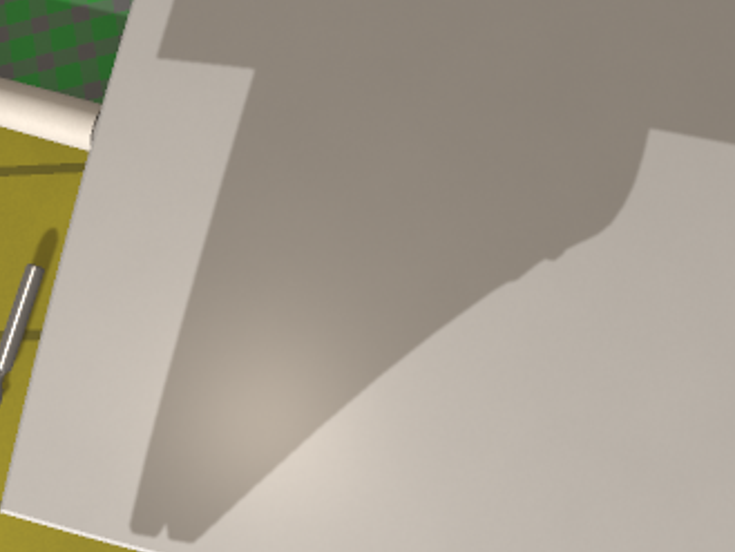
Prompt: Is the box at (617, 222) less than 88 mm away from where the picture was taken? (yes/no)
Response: No.

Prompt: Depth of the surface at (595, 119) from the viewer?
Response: 169 mm.

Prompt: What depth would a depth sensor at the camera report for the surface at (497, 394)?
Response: 160 mm.

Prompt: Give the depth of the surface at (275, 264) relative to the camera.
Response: 162 mm.

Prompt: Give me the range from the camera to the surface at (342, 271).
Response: 163 mm.

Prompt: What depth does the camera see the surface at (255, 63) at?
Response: 168 mm.

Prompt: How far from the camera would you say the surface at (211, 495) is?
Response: 156 mm.

